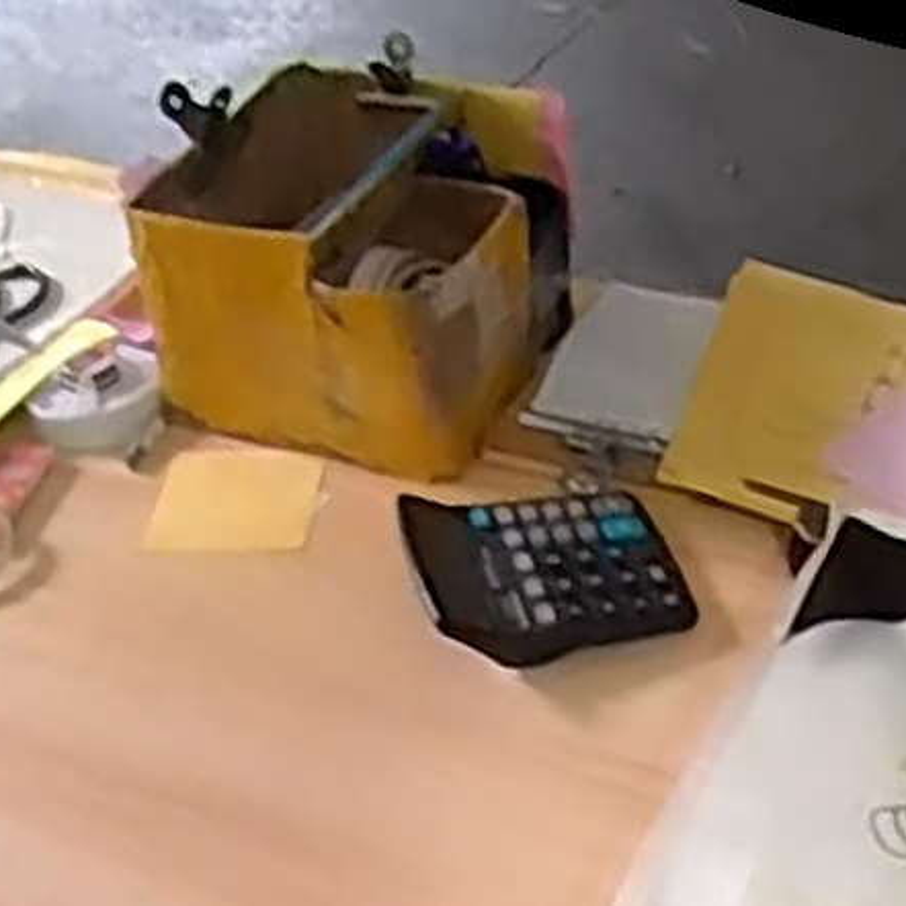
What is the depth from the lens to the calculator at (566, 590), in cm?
86.0
